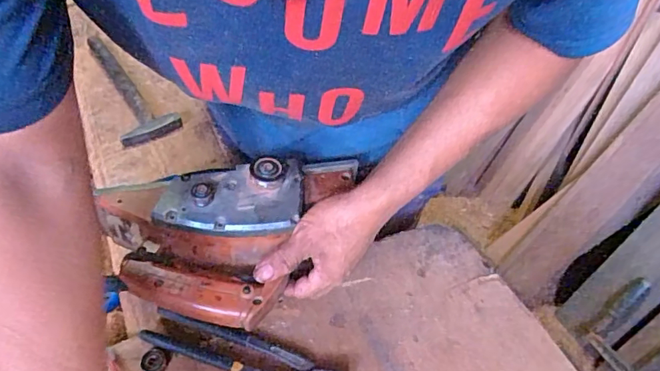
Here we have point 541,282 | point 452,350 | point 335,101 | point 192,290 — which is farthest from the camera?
point 541,282

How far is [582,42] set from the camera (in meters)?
0.385

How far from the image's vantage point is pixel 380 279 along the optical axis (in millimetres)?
566

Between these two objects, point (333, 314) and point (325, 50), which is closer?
point (325, 50)

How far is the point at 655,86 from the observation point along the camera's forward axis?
1.245 m

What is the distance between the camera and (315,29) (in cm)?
31.4

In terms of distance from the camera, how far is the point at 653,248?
1.193 meters

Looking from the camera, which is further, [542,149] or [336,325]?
[542,149]

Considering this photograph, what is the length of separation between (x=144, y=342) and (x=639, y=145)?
4.094ft

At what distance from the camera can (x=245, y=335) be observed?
512 millimetres

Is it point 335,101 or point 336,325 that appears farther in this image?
point 336,325

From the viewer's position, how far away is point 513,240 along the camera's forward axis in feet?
4.720

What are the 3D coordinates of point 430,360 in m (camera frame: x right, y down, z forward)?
(0.104, 0.180, 0.503)

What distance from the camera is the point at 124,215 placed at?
48.1 centimetres

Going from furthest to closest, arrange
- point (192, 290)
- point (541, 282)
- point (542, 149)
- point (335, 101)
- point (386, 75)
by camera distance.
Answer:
point (542, 149)
point (541, 282)
point (192, 290)
point (335, 101)
point (386, 75)

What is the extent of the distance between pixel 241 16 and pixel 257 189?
0.692ft

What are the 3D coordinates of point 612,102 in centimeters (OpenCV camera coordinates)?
(78.2, -23.1, 135.7)

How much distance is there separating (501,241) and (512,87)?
1.138 metres

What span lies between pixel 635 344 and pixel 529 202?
0.512 meters

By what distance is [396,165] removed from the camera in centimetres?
44.9

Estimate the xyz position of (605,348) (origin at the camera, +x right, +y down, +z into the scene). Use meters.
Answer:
(0.690, 0.410, 1.231)

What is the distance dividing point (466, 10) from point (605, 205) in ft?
3.836

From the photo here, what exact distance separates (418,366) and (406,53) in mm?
320
